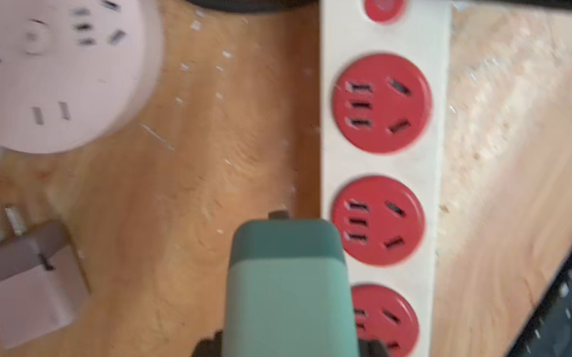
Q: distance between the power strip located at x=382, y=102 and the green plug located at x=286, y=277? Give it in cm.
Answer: approximately 9.3 centimetres
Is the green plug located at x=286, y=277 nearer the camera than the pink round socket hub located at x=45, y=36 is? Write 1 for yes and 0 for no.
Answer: 1
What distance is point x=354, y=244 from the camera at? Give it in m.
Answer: approximately 0.185 metres
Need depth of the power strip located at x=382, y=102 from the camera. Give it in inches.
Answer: approximately 6.4 inches
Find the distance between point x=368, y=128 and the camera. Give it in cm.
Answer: approximately 16.8 centimetres
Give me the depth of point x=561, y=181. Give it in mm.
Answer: approximately 227 millimetres
